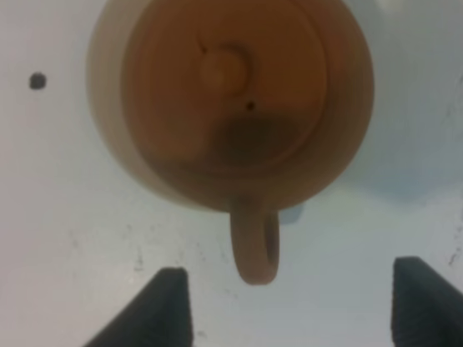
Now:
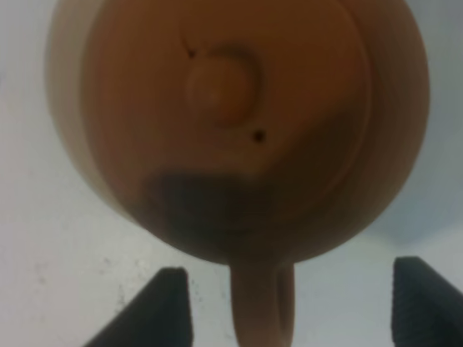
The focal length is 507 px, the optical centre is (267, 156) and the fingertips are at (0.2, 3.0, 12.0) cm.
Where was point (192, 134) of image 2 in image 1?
[204, 106]
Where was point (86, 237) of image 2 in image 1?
[112, 207]
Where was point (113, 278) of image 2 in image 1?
[134, 241]
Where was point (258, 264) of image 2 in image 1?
[251, 207]
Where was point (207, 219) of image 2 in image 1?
[213, 171]
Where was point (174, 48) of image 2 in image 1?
[192, 47]
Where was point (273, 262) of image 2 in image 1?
[262, 205]
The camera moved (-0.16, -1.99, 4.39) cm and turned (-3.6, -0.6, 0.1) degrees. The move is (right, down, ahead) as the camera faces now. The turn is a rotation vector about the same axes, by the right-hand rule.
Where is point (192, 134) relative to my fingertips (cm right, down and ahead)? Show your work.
Match in image 1: (204, 106)
Lens distortion: small
Without the rotation = (204, 106) rotated by (3.6, 0.6, -0.1) degrees = (209, 74)
Shift in y = 74 - 134 = -60 px
Pixels from centre = 74 - 156 = -82 px
Depth = (focal length * move down - pixels from centre * move ahead) / shift = (507 * (-1.99) - (-82) * 4.39) / (-60) = (-1008.93 - (-359.98)) / (-60) = -648.95 / (-60) = 10.8 cm
Right of the camera = (x - centre x) * depth / focal length = (192 - 267) * 10.8 / 507 = -1.6 cm
Down from the camera = (y - centre y) * depth / focal length = (134 - 156) * 10.8 / 507 = -0.5 cm
Offset = (right, down, depth) - fingertips = (-1.6, -0.5, 10.8) - (0.2, 3.0, 12.0) = (-1.8, -3.5, -1.2) cm
Between the fingers? no
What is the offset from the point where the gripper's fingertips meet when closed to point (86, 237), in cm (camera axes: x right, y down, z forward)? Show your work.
Match in image 1: (112, 207)
Lens distortion: small
Without the rotation = (112, 207) rotated by (3.6, 0.6, -0.1) degrees = (119, 175)
Shift in y = 175 - 237 = -62 px
Pixels from centre = 175 - 156 = 19 px
Depth = (focal length * move down - pixels from centre * move ahead) / shift = (507 * (-1.99) - 19 * 4.39) / (-62) = (-1008.93 - 83.41) / (-62) = -1092.34 / (-62) = 17.6 cm
Right of the camera = (x - centre x) * depth / focal length = (86 - 267) * 17.6 / 507 = -6.3 cm
Down from the camera = (y - centre y) * depth / focal length = (237 - 156) * 17.6 / 507 = 2.8 cm
Offset = (right, down, depth) - fingertips = (-6.3, 2.8, 17.6) - (0.2, 3.0, 12.0) = (-6.5, -0.2, 5.6) cm
Between the fingers? no
